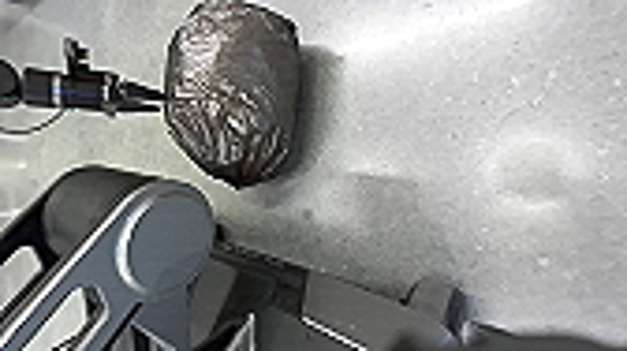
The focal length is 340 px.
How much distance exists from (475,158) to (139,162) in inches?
39.46

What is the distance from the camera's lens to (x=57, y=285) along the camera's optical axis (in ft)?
0.941

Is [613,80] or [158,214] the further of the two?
[613,80]

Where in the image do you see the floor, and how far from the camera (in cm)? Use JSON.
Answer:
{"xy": [419, 121], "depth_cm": 60.2}

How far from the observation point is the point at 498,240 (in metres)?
0.535

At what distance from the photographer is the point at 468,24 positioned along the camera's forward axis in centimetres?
56.2

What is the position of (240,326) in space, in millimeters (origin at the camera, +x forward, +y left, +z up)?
(132, 28, -59)

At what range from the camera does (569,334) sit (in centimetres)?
46.8

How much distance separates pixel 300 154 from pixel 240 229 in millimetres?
253

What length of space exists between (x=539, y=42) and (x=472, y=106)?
12.6cm

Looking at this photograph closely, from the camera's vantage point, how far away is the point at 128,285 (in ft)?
1.056

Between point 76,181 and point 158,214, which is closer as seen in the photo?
point 158,214

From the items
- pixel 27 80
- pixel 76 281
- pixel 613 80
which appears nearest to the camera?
pixel 76 281

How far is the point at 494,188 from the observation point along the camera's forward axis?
539 millimetres

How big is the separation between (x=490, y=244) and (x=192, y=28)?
0.633 m

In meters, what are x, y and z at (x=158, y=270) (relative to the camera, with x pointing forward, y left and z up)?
(0.342, 0.156, -0.097)

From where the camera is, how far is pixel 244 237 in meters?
0.825

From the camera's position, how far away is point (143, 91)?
0.600 m
